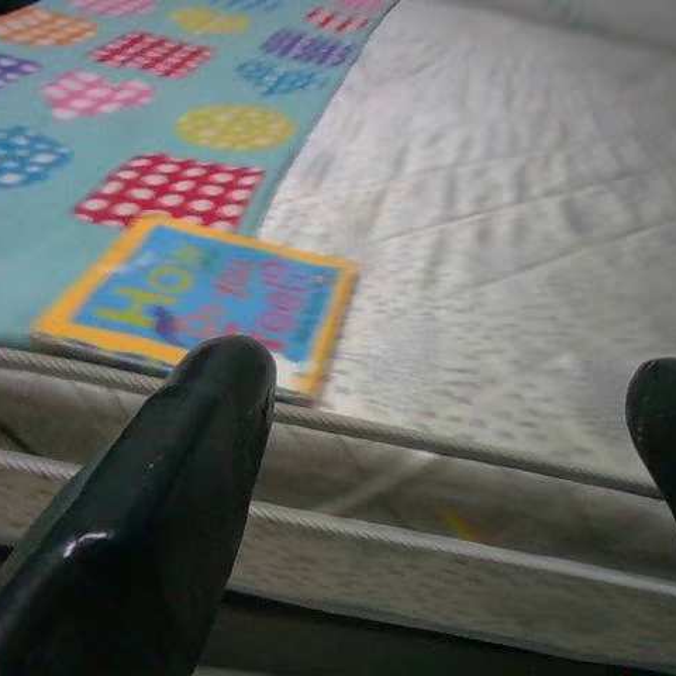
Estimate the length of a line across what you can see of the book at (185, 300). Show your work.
True size ≈ 19.0 cm
Endpoints: (82, 276), (336, 336)
Apparent size = √((336 − 82)² + (336 − 276)²) = 261 px
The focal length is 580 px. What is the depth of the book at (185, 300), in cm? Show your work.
Depth = focal length × true size / apparent size = 580 × 19.0 / 261 = 42.2 cm
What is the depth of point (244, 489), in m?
0.09
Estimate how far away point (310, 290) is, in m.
0.47
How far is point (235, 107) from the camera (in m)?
0.71
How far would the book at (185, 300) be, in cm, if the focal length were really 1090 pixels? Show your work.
Depth = focal length × true size / apparent size = 1090 × 19.0 / 261 = 79.3 cm
